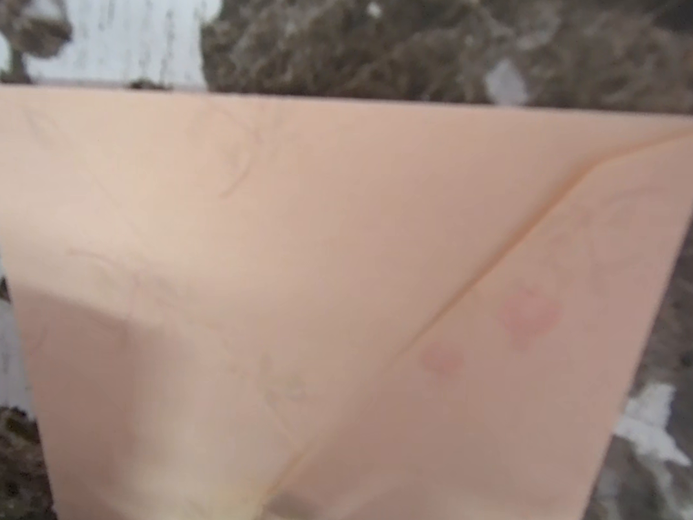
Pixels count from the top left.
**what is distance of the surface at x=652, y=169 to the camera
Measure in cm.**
7 cm

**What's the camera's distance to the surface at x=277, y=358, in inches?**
3 in

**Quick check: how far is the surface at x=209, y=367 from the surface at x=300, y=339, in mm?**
19 mm

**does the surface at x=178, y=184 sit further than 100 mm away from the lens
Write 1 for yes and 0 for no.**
0

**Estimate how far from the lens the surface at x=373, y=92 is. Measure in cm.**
7 cm

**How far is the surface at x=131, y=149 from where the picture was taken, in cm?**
7 cm

